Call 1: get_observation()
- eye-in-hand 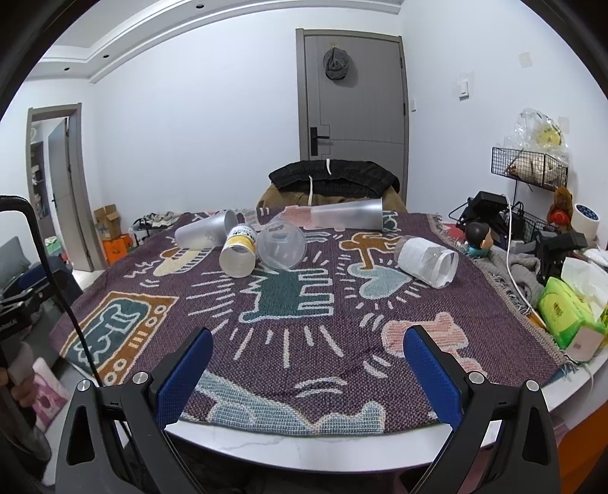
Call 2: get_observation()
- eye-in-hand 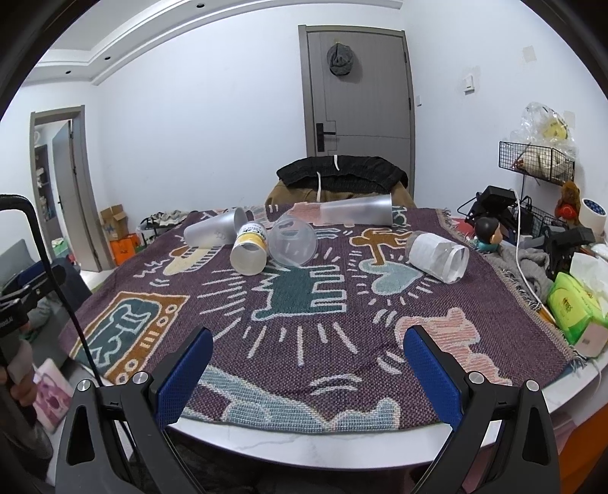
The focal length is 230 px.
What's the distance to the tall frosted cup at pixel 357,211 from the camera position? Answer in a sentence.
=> Its depth is about 57.2 centimetres.
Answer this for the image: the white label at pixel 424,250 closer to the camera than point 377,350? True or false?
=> false
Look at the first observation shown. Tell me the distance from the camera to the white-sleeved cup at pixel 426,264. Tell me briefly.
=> About 33.2 centimetres.
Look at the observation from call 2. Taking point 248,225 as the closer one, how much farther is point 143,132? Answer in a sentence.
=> The gap is 117.1 centimetres.
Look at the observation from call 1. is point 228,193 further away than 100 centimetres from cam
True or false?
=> true
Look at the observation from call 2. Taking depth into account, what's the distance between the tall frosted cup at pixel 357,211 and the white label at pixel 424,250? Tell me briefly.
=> Best guess: 25.9 centimetres.
